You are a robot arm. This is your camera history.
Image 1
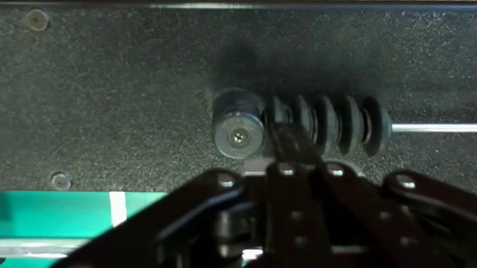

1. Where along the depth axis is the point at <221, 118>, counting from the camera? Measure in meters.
0.210 meters
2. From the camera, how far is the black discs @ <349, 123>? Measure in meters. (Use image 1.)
0.220 meters
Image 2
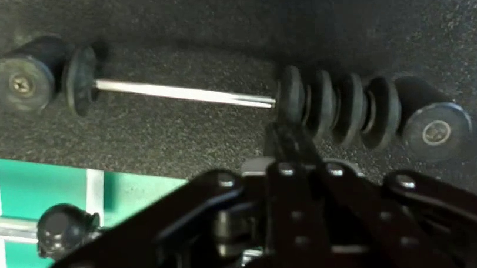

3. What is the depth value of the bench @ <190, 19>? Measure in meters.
0.188 meters
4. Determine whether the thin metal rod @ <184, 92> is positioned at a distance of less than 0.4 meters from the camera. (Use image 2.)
yep
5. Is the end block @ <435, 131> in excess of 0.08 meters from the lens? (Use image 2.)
yep
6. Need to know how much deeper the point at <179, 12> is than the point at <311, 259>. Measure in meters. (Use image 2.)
0.100 meters
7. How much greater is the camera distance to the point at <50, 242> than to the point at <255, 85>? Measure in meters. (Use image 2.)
0.054 meters
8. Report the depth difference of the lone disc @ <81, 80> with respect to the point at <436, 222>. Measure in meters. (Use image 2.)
0.051 meters
